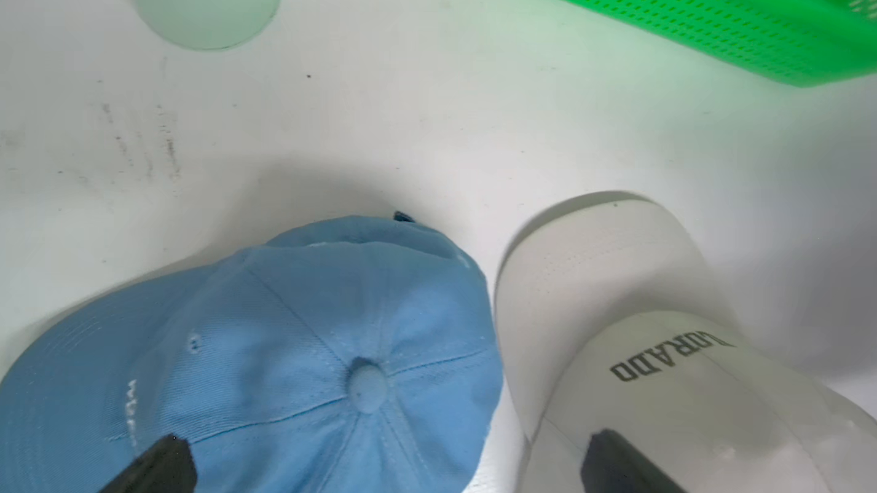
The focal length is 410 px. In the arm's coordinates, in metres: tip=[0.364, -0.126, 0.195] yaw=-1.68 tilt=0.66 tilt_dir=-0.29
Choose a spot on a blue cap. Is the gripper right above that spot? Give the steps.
Blue cap: at (310, 354)
Spot straight below the gripper: (368, 388)
Error right in the image ≈ -0.023 m
Error up in the image ≈ 0.013 m
Image right, in the arm's axes = (cos(yaw), sin(yaw)) = (cos(-1.68), sin(-1.68)) = (-0.109, -0.994)
Image up, in the arm's axes = (-sin(yaw), cos(yaw)) = (0.994, -0.109)
Move = error right × image right + error up × image up = -0.023 × (-0.109, -0.994) + 0.013 × (0.994, -0.109) = (0.015, 0.021) m
New position = tip + move = (0.364, -0.126) + (0.015, 0.021) = (0.379, -0.105) m
Length of the move = √(0.015² + 0.021²) = 0.026 m
Lined up (within 0.02 m)? 0.026 ≥ 0.02, so no
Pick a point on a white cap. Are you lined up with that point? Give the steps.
White cap: at (782, 457)
Spot straight below the gripper: (368, 388)
Error right in the image ≈ 0.181 m
Error up in the image ≈ -0.033 m
Image right, in the arm's axes = (cos(yaw), sin(yaw)) = (cos(-1.68), sin(-1.68)) = (-0.109, -0.994)
Image up, in the arm's axes = (-sin(yaw), cos(yaw)) = (0.994, -0.109)
Move = error right × image right + error up × image up = 0.181 × (-0.109, -0.994) + (-0.033) × (0.994, -0.109) = (-0.053, -0.176) m
New position = tip + move = (0.364, -0.126) + (-0.053, -0.176) = (0.311, -0.302) m
Length of the move = √((-0.053)² + (-0.176)²) = 0.184 m
Lined up (within 0.02 m)? 0.184 ≥ 0.02, so no
